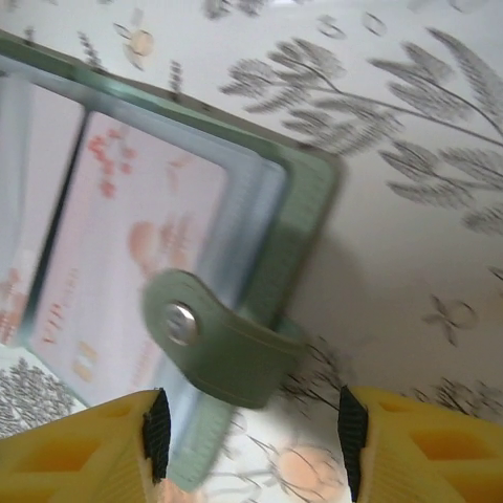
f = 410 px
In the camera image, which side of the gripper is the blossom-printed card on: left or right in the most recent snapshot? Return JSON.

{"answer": "left"}

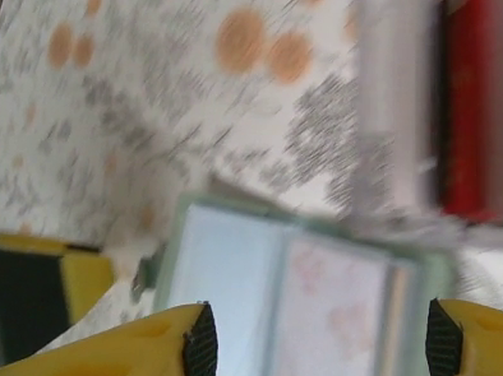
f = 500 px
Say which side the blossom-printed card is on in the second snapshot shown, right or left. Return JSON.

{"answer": "right"}

